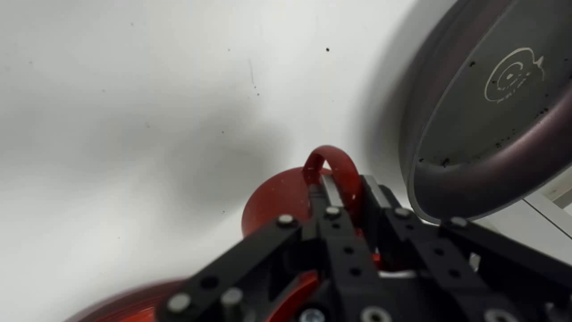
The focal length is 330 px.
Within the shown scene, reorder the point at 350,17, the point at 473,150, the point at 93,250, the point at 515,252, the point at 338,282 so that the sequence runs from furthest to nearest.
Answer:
the point at 473,150, the point at 93,250, the point at 350,17, the point at 515,252, the point at 338,282

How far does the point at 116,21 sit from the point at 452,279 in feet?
0.641

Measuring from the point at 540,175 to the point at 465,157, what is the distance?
0.092 metres

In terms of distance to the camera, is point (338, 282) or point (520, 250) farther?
point (520, 250)

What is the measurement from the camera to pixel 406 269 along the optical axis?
0.108 m

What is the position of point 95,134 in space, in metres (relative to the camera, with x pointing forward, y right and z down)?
(0.211, -0.122, -0.018)

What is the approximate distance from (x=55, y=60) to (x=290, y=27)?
13.8 cm

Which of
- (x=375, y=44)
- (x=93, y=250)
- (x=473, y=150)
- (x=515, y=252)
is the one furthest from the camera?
(x=473, y=150)

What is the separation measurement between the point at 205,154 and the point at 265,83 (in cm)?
7.2

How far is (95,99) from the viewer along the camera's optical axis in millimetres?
198

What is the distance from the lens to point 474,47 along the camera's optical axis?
20.8 centimetres

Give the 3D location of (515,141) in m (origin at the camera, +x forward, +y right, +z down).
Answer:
(0.403, 0.282, -0.024)

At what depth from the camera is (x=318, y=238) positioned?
11.9 cm

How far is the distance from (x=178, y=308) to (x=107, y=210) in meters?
0.203

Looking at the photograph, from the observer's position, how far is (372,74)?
0.261 meters

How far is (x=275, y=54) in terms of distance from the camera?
223mm

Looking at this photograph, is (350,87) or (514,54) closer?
(350,87)

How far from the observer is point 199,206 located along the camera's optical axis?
11.13 inches

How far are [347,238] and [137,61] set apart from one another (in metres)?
0.163

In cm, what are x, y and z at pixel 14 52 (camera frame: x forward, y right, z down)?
(17.0, -14.1, -5.6)

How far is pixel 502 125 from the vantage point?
0.378m

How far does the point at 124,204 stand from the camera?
253 mm

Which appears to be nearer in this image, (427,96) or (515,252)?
(515,252)
